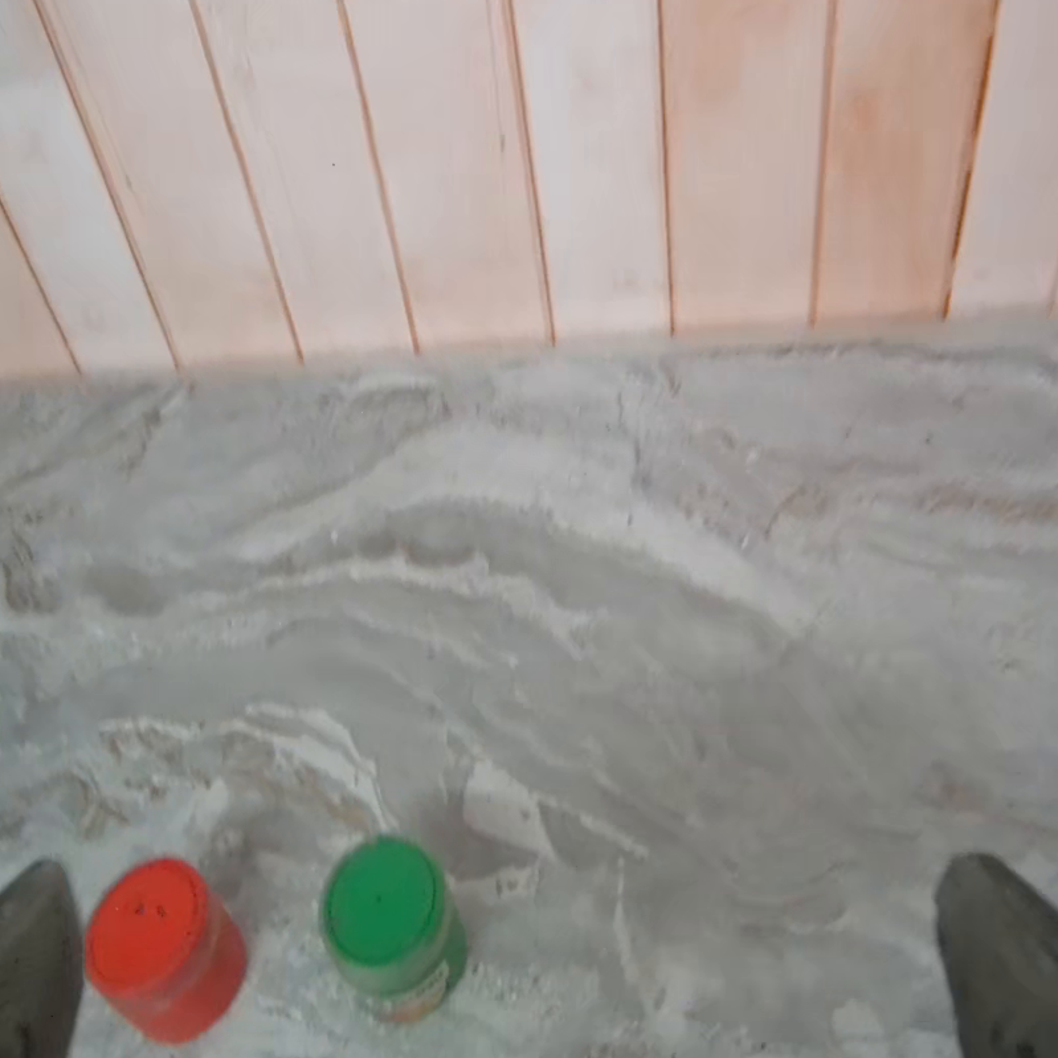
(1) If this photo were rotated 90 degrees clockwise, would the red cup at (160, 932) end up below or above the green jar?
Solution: above
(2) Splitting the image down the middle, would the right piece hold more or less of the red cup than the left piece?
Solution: less
